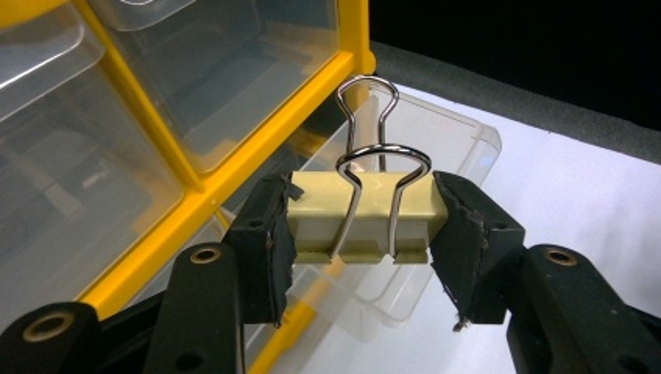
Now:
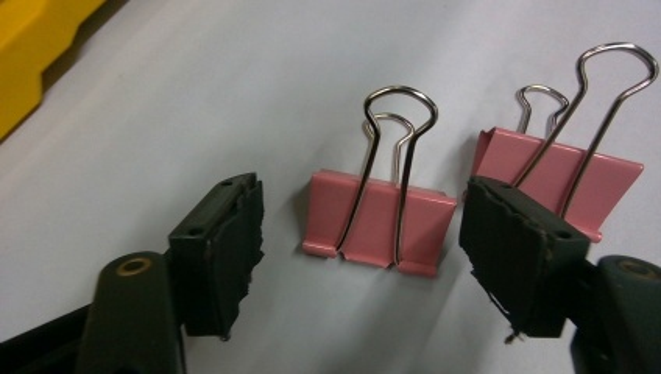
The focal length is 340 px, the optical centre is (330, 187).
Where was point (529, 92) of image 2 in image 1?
out of view
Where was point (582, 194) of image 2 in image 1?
out of view
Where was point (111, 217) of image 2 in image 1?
out of view
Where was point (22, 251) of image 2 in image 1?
out of view
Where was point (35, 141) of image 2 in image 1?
out of view
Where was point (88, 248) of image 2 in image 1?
out of view
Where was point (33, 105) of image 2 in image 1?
out of view
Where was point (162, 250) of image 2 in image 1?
on the gripper
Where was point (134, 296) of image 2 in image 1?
on the gripper
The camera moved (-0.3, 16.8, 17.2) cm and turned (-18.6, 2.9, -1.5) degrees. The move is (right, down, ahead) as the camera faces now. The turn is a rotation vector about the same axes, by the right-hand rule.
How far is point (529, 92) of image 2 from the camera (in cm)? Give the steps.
In image 1: out of view, so can't triangulate
Depth ≈ 12.8 cm
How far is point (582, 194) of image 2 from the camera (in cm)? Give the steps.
In image 1: out of view, so can't triangulate
Depth ≈ 10.0 cm
